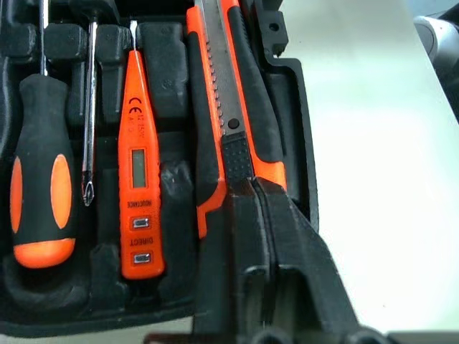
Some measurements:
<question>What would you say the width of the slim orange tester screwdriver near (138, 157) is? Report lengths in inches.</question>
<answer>0.6</answer>
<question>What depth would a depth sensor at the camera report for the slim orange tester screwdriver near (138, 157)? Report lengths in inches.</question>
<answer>4.6</answer>
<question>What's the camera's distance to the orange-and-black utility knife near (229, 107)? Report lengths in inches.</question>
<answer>4.7</answer>
